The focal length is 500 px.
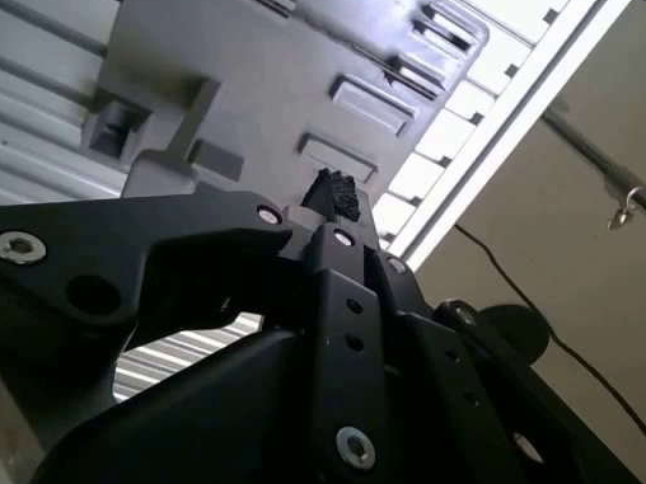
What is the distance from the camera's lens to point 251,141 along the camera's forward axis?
36.0 cm

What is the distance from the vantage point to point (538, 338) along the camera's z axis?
1.637 metres

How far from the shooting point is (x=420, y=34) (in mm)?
319

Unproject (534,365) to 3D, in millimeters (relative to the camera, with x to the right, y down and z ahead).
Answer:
(737, 428, 1760)

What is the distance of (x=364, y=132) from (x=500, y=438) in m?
0.300

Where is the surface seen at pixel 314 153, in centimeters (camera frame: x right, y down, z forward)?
(-0.6, -6.4, 35.7)

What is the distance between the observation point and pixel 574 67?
34.2 centimetres

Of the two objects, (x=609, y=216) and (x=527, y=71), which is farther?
(x=609, y=216)

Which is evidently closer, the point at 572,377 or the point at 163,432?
the point at 163,432

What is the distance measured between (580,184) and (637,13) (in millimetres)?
434

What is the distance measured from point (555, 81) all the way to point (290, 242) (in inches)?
12.11

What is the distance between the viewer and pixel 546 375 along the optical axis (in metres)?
1.801

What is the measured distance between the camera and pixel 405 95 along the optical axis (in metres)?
0.341

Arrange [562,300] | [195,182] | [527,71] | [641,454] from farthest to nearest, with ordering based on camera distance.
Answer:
[641,454] > [562,300] > [527,71] > [195,182]

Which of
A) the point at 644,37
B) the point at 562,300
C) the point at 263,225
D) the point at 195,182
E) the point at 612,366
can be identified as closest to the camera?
the point at 263,225

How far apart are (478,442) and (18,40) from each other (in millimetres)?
370

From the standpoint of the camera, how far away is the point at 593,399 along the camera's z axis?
1901 millimetres

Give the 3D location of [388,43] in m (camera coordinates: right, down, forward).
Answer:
(0.043, -0.129, 0.322)

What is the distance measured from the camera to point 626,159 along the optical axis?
4.198 feet

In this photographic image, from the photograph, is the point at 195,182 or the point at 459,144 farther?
the point at 459,144

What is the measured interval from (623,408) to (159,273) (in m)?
2.265

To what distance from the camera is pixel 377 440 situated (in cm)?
6.7

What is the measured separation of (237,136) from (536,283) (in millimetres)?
1384
